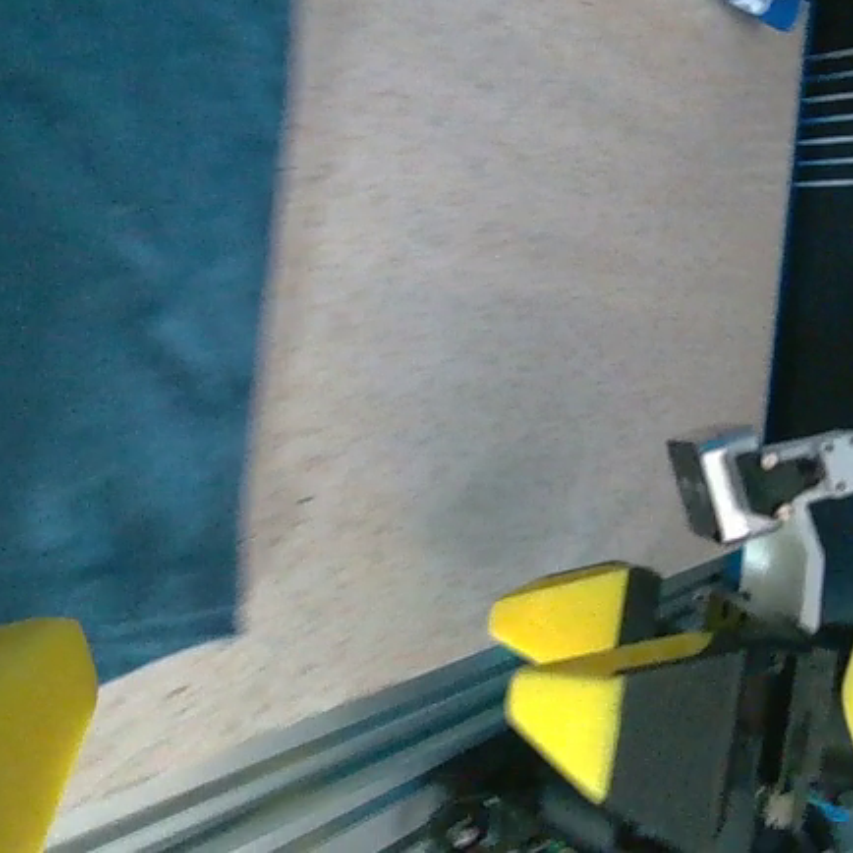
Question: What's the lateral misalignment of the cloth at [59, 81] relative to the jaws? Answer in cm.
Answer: Roughly 12.3 centimetres to the left.

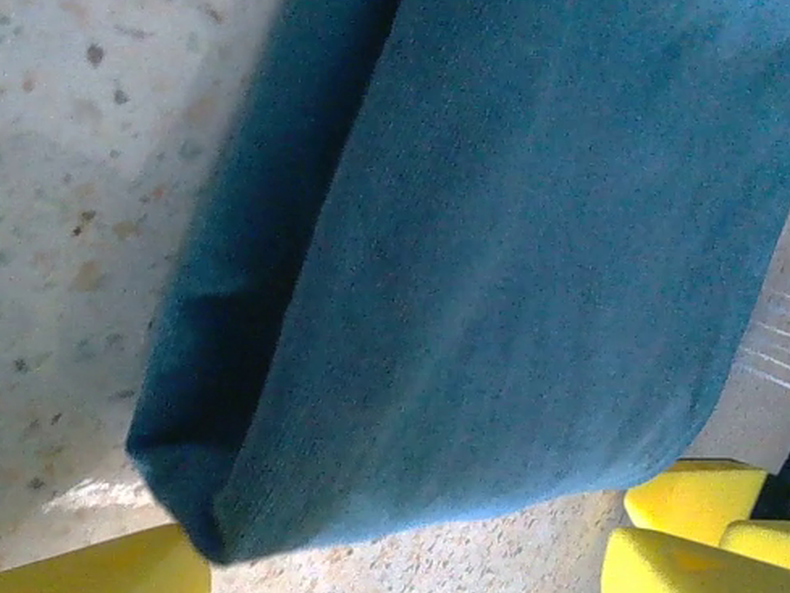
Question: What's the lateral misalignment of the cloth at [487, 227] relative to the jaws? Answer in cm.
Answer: Roughly 1.4 centimetres to the right.

